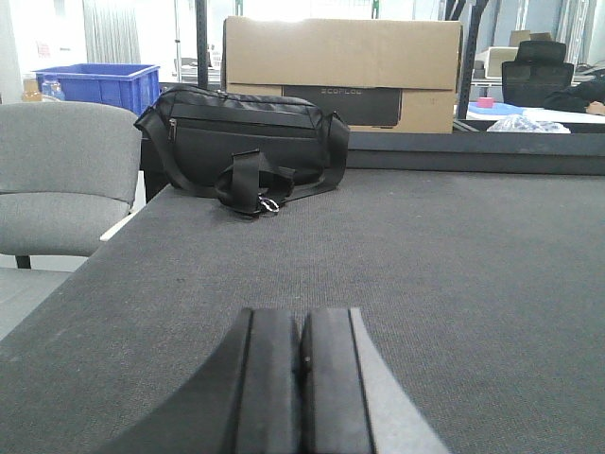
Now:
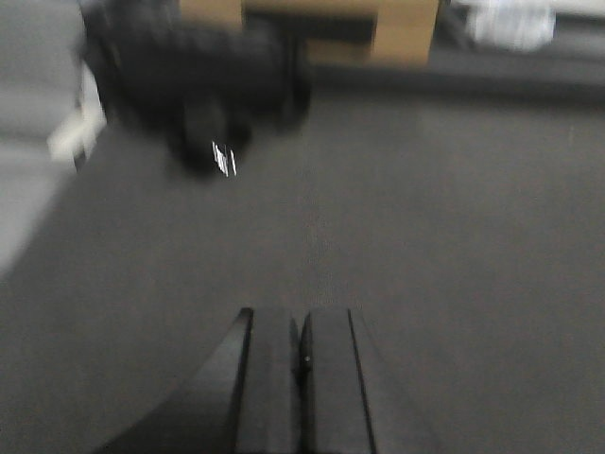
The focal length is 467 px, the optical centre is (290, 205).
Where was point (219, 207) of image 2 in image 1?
[264, 235]
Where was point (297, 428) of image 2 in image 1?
on the gripper
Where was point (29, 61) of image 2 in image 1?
[94, 165]
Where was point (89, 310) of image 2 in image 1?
[137, 302]
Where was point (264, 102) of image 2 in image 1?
[304, 161]
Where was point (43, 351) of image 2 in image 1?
[90, 329]
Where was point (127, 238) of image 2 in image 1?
[175, 256]
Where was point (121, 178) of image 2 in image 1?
[171, 219]
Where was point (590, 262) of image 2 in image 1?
out of view
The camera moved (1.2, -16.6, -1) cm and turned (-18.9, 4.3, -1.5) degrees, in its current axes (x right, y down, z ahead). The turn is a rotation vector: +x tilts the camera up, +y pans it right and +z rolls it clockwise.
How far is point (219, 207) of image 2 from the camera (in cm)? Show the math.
Same point in image 1: (264, 235)
Lens distortion: small
With the camera's turn undone = (264, 235) rotated by (18.9, -4.3, 1.5) degrees = (228, 76)
Disparity in y = 76 − 207 = -131 px
Pixels from centre = 76 − 205 = -129 px
Depth = (focal length × move down − pixels from centre × move ahead) / disparity = (467 × (-16.6) − (-129) × (-1)) / (-131) = (-7752.2 − 129) / (-131) = -7881.2 / (-131) = 60.2 cm
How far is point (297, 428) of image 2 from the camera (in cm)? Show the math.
Same point in image 1: it moves with the camera, so can't triangulate
Depth by eye ≈ 7.5 cm
